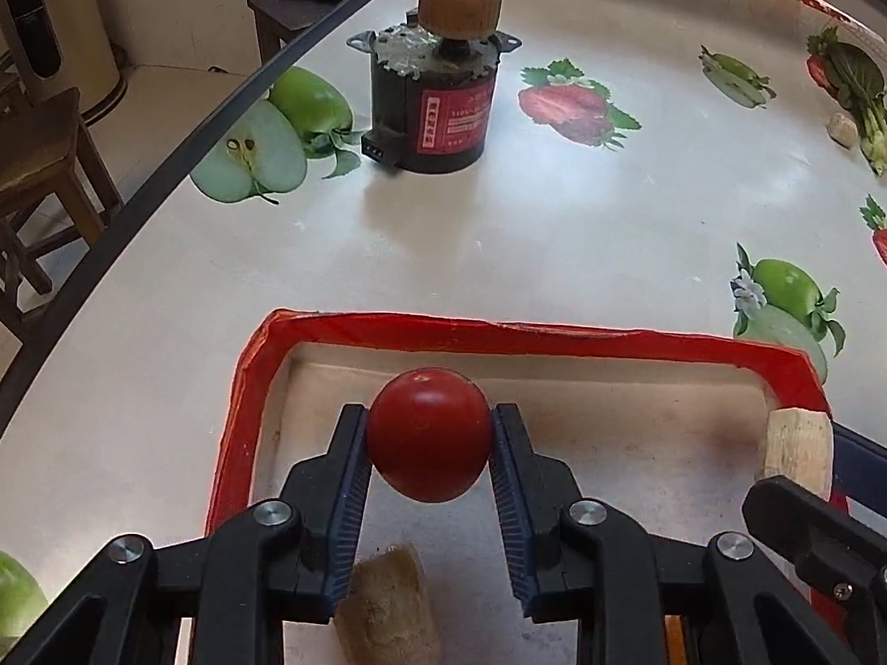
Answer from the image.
Question: Toward the red tomato seen at 428,422 in the image: is the beige chunk seen at 388,633 moved up or down?
Answer: Up

Question: Suppose the cork seen at 459,5 doesn't move. Would the beige chunk seen at 388,633 have to travel farther from the camera or closer to the camera to reach it?
Answer: Farther

Question: Would getting the red tomato seen at 428,422 to the cork seen at 459,5 involve moving it closer to the camera or farther from the camera?
Answer: Farther

Question: Which way in the image, up or down, should the robot move the cork seen at 459,5 to put it at the beige chunk seen at 388,633?
Answer: Down

Question: Would the robot find the red tomato seen at 428,422 narrow enough for its fingers, which open to 1.3 cm?
Answer: Nope

